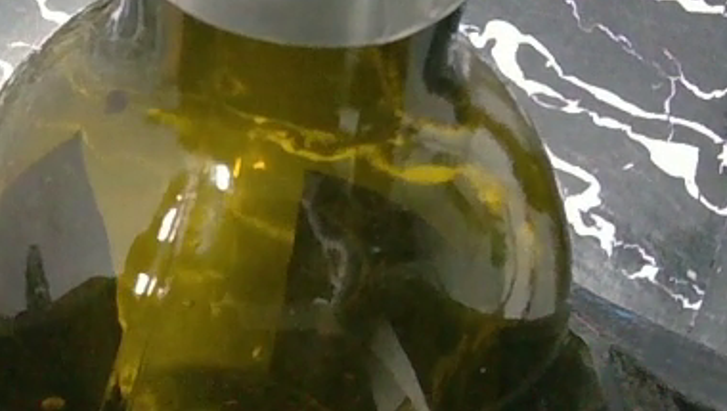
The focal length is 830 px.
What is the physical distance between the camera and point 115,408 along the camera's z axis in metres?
0.08

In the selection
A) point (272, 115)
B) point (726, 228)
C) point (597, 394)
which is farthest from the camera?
point (726, 228)

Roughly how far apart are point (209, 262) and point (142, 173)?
1.1 centimetres

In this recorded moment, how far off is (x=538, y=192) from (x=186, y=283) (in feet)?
0.13

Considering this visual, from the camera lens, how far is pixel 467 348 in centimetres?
8.3

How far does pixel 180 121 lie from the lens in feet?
0.24

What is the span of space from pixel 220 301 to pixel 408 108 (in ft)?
0.08

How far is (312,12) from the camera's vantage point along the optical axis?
0.06 meters

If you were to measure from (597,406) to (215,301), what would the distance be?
46 mm

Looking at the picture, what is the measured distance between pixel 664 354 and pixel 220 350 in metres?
0.05

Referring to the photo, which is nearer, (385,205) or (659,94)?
(385,205)

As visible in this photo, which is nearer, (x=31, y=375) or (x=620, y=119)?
(x=31, y=375)

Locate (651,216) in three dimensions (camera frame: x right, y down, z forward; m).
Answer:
(0.103, 0.004, 0.317)

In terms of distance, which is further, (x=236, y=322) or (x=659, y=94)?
(x=659, y=94)

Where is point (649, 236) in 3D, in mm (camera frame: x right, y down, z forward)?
(102, 10, 316)

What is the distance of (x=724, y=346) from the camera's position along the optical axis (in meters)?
0.31

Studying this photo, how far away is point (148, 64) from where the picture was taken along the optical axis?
0.245 ft

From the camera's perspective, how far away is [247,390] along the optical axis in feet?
0.25

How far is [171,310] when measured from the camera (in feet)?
0.25

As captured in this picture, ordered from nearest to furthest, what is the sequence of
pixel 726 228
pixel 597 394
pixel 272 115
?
1. pixel 272 115
2. pixel 597 394
3. pixel 726 228

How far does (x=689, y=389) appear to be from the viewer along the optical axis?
8.4 centimetres

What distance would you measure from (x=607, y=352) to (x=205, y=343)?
45 mm

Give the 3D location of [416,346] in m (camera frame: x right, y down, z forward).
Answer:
(0.005, 0.013, 0.080)
